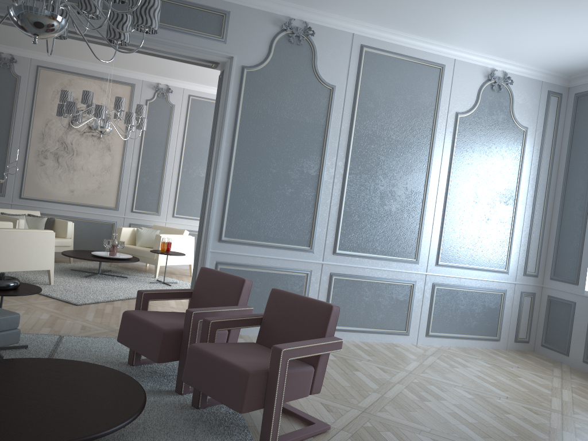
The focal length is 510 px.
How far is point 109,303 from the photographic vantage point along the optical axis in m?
4.70

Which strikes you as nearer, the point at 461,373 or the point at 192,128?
the point at 461,373

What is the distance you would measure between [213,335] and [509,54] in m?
3.74

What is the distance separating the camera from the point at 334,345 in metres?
2.50

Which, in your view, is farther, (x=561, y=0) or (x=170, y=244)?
(x=170, y=244)

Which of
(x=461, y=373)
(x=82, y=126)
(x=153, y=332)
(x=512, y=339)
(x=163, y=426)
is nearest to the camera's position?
(x=163, y=426)

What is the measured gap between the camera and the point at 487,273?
4894mm

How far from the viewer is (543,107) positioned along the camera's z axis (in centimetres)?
501

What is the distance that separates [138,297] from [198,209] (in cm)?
464

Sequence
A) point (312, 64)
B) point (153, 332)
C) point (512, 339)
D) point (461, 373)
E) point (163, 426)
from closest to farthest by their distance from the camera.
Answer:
point (163, 426), point (153, 332), point (461, 373), point (312, 64), point (512, 339)

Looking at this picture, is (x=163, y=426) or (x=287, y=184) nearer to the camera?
(x=163, y=426)

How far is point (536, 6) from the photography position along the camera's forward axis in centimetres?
363

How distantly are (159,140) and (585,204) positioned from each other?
552 cm

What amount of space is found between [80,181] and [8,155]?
955 millimetres

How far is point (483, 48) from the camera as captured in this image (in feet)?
15.0

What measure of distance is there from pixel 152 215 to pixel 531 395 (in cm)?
555

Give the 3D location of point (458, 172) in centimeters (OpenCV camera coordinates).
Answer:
(154, -36, 476)

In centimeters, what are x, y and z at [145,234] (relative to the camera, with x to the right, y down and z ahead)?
(-201, 31, 688)

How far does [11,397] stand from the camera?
1897mm

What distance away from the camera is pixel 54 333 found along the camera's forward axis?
11.6 feet

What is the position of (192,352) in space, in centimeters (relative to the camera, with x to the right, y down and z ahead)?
(-49, 68, 245)

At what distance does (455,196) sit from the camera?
4.76 meters

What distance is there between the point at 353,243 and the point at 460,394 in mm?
1535
